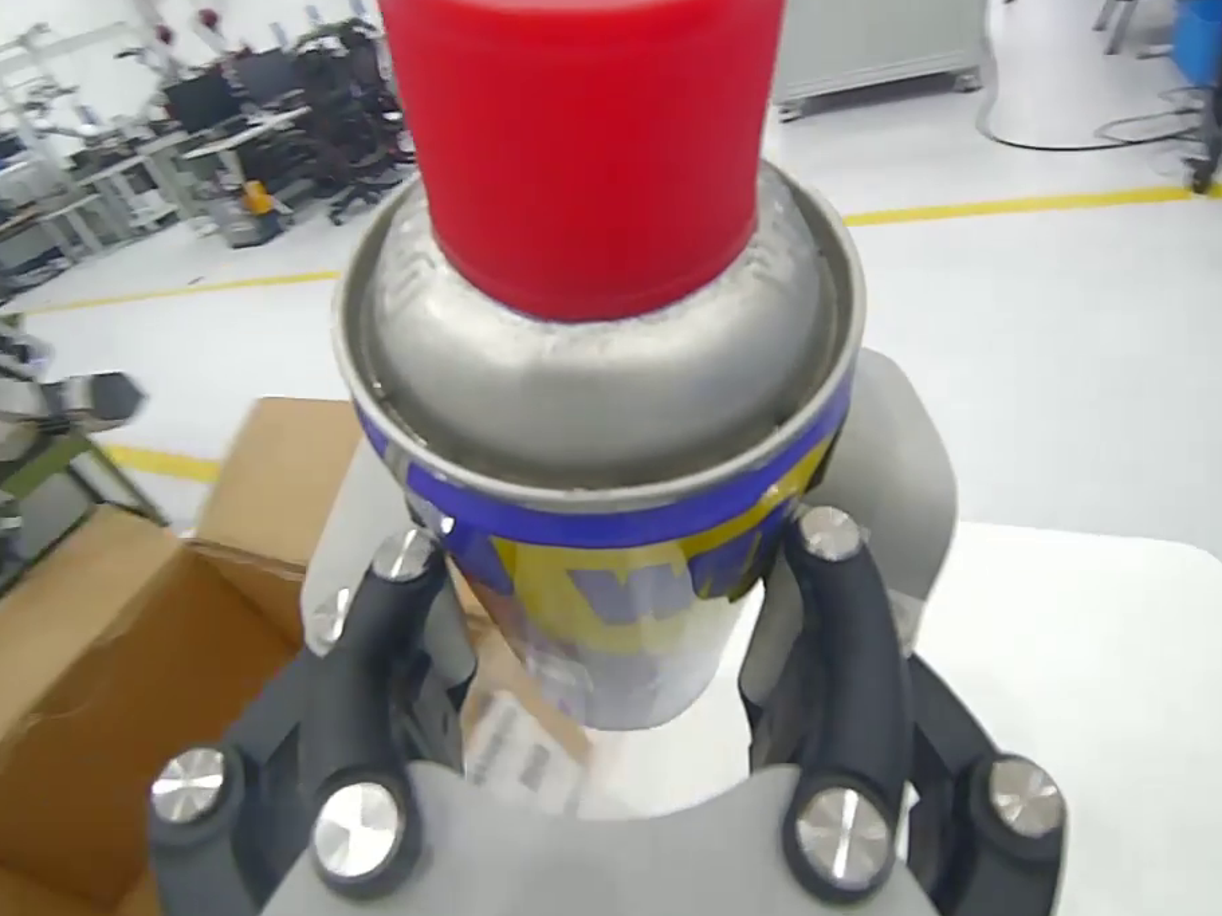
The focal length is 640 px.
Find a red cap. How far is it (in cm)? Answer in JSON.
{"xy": [580, 8], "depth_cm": 4.4}
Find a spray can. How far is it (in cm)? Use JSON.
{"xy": [598, 338], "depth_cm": 6.6}
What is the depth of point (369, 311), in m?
0.078
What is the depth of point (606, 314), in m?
0.065
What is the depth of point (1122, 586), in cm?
39.4
